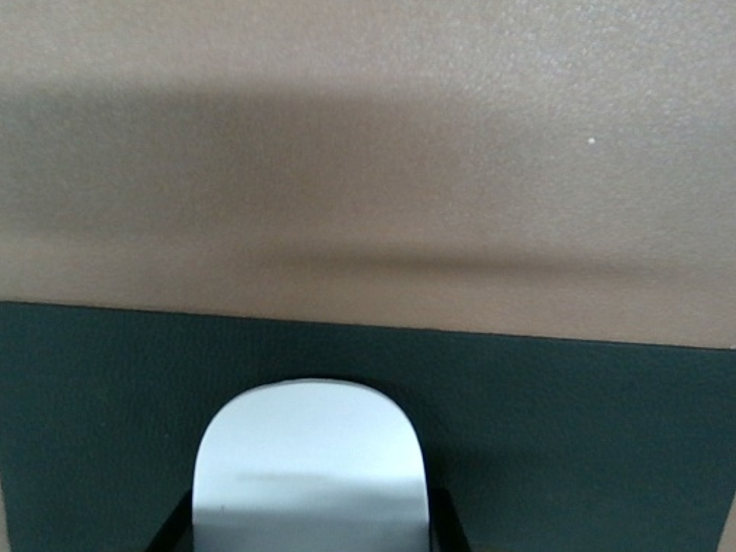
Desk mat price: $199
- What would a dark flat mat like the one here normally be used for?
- Covering and protecting a surface
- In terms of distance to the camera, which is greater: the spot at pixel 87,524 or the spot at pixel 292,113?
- The spot at pixel 87,524
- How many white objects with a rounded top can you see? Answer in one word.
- One
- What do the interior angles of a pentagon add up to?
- 540 degrees
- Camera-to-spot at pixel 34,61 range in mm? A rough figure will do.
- 124 mm
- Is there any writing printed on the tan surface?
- No, the tan surface has no writing on it.
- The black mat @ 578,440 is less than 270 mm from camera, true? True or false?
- True
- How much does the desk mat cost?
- The desk mat costs $199.
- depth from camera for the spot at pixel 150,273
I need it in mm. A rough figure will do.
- 138 mm
